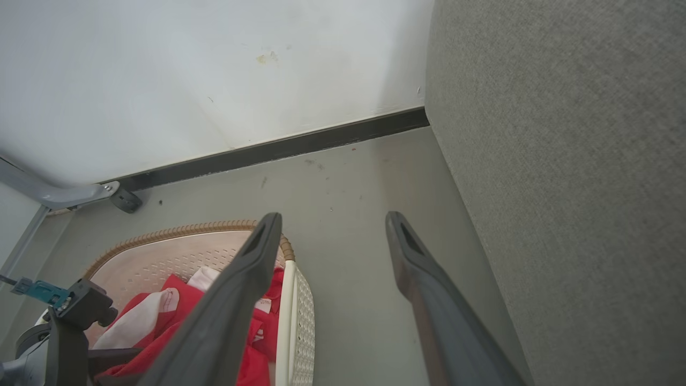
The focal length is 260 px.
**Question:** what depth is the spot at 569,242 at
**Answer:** 14 cm

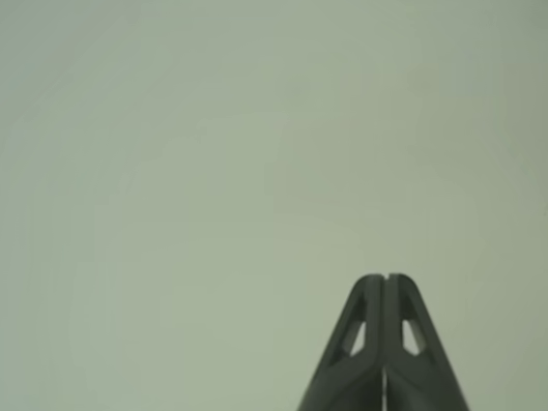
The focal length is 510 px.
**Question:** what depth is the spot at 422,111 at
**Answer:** 54 cm

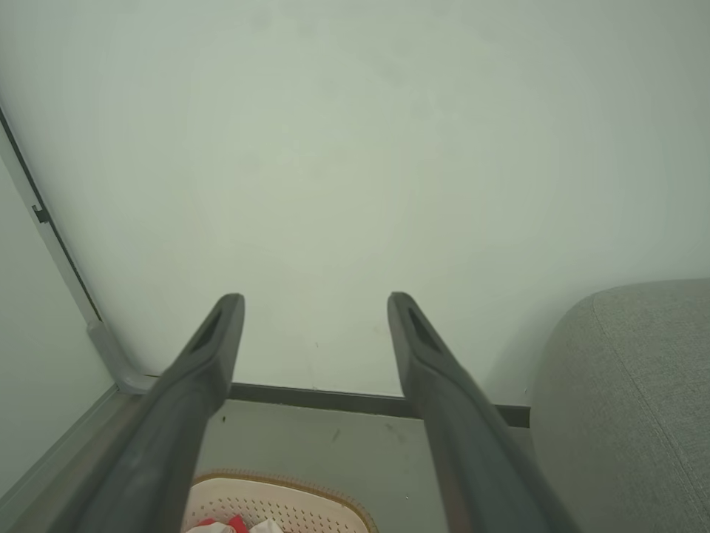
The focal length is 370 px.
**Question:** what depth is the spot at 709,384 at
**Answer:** 29 cm

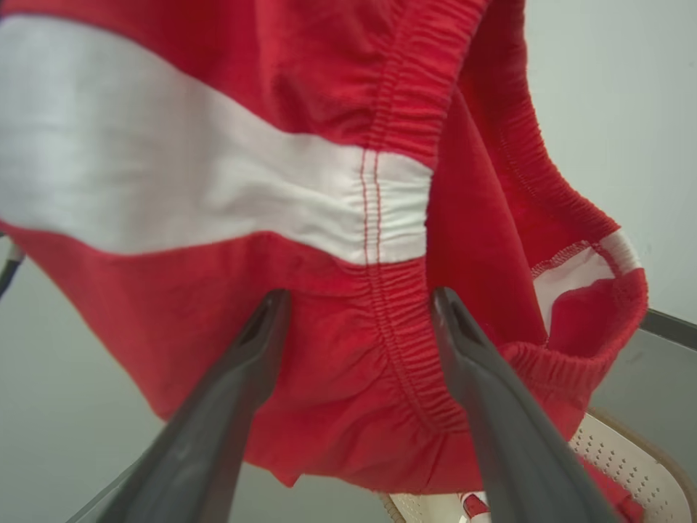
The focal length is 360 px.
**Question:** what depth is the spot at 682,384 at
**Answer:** 47 cm

